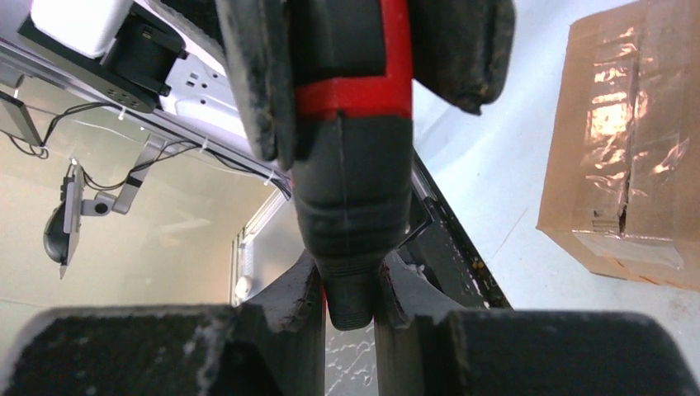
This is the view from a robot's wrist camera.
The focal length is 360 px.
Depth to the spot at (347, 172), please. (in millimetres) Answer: 62 millimetres.
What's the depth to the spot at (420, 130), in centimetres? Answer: Approximately 57.3 centimetres.
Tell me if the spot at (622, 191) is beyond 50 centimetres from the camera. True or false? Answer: false
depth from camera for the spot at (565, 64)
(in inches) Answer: I'd estimate 10.6 inches.
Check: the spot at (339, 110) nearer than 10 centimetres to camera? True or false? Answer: true
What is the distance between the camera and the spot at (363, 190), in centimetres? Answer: I'd say 6.4 centimetres.
